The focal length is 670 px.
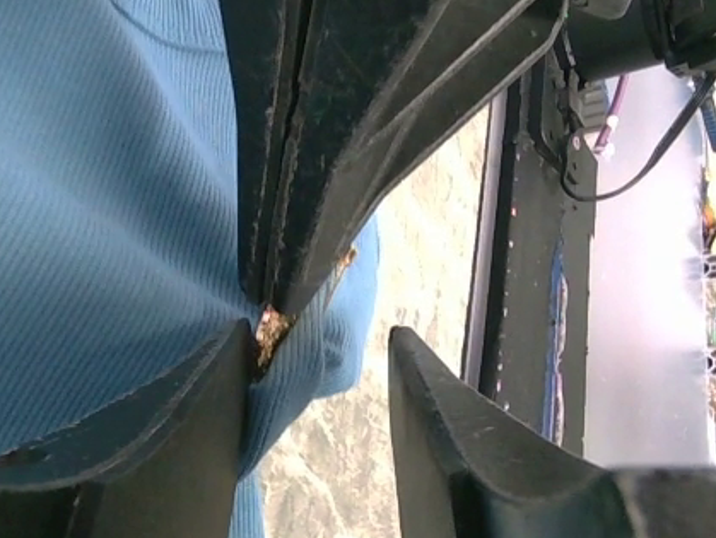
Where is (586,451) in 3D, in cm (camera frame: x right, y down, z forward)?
(14.8, 11.8, 43.5)

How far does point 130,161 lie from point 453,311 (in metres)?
0.199

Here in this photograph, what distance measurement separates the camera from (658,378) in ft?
1.952

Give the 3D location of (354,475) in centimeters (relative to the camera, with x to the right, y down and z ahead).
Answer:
(-0.1, 7.9, 25.6)

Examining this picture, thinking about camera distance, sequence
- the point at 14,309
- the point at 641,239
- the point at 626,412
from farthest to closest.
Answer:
the point at 641,239
the point at 626,412
the point at 14,309

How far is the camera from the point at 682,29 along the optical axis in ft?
1.302

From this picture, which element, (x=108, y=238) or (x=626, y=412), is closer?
(x=108, y=238)

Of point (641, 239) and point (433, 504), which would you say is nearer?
point (433, 504)

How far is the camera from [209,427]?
0.345 ft

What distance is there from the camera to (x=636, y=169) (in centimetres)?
60.9

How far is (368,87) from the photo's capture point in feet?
0.292

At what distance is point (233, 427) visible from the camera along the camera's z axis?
0.126 m

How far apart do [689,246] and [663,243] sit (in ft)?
0.410

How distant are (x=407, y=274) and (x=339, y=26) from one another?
218 millimetres

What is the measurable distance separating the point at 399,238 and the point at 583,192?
0.232 m

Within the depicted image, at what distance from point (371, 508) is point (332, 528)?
0.024 meters

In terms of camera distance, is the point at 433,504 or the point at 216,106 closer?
the point at 433,504

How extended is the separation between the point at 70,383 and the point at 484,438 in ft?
0.311

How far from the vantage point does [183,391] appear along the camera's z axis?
100 mm

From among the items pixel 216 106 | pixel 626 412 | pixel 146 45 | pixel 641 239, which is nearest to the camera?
pixel 146 45

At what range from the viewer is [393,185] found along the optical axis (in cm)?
13.4

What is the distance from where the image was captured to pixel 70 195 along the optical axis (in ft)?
0.474

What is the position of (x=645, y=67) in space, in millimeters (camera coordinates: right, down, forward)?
(190, -134, 442)
